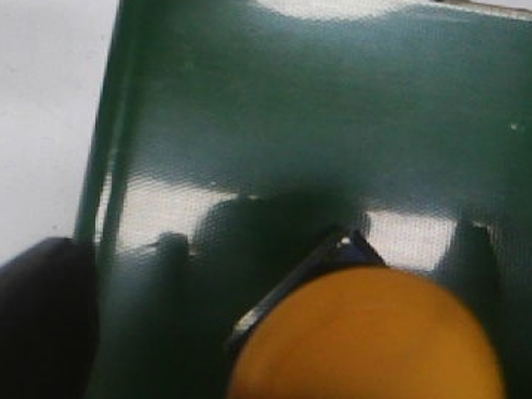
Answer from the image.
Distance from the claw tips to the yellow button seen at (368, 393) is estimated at 16 mm.
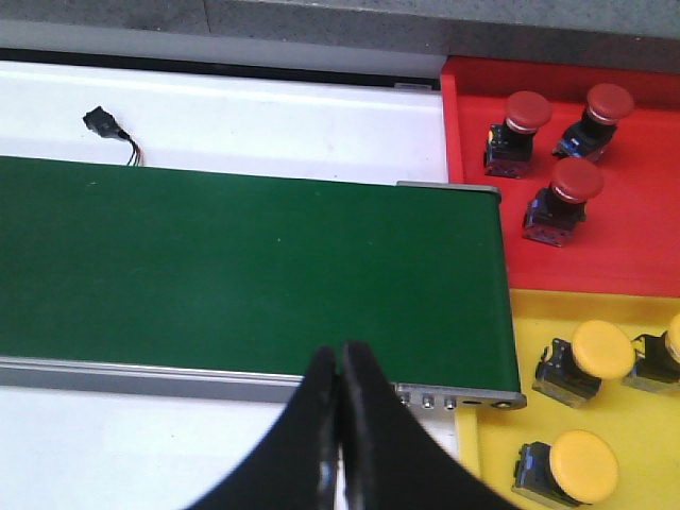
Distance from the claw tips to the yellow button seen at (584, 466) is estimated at 231 mm.
